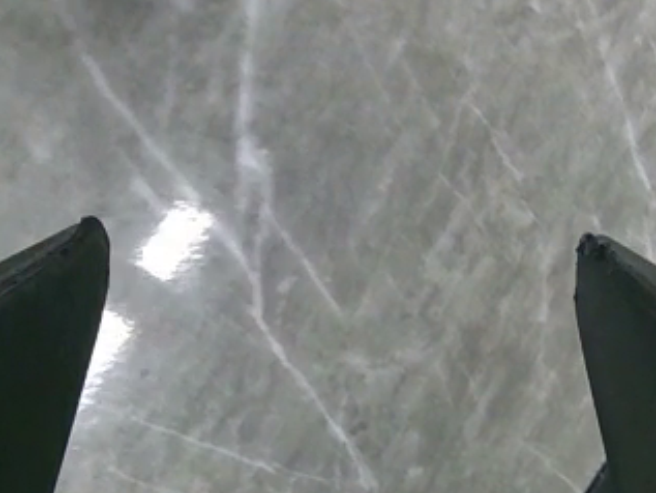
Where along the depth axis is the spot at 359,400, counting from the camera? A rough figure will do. Roughly 37 centimetres
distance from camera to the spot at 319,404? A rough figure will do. Roughly 37 centimetres
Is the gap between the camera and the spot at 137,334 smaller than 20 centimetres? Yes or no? No
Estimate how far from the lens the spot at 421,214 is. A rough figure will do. Roughly 36 centimetres
